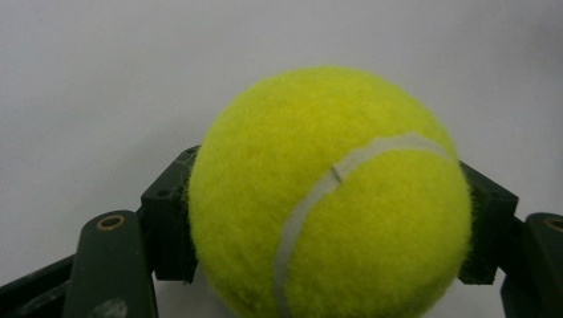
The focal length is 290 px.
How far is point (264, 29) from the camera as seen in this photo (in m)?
0.150

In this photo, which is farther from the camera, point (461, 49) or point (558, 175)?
point (461, 49)

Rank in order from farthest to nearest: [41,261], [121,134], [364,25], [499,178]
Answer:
[364,25], [499,178], [121,134], [41,261]

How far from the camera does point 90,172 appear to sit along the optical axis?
109 mm

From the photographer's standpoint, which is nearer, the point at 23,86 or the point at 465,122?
the point at 23,86

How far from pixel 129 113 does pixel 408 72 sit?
140 millimetres

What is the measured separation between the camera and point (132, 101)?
12.3 centimetres

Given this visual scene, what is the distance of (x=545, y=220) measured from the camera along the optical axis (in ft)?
0.221

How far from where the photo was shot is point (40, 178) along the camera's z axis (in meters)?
0.106

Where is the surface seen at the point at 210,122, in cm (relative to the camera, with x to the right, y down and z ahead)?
(-3.1, -1.6, 12.5)

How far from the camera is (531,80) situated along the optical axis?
17.0 centimetres

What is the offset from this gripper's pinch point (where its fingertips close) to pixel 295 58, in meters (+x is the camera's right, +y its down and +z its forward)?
(-0.003, -0.053, 0.035)

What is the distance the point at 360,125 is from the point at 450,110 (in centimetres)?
13.5

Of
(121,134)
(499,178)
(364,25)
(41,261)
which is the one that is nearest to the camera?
(41,261)

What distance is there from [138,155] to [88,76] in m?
0.045

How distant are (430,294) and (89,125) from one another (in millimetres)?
129

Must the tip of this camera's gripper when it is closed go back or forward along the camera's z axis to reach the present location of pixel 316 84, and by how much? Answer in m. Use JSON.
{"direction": "back", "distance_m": 0.064}

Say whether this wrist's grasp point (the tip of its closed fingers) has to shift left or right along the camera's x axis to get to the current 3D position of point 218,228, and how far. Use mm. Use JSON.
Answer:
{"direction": "left", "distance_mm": 20}

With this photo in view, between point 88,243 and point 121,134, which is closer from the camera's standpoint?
point 88,243

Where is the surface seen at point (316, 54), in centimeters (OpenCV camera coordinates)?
(1.8, -5.4, 15.0)

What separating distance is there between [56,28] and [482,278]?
18.9 centimetres

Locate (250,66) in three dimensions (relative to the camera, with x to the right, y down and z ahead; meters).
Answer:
(-0.015, -0.045, 0.140)

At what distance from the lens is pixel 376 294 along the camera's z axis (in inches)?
1.69

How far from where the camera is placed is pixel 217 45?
5.56 inches

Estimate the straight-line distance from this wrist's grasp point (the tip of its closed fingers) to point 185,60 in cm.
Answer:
7.7

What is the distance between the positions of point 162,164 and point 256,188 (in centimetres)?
8.5

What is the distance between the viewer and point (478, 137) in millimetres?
147
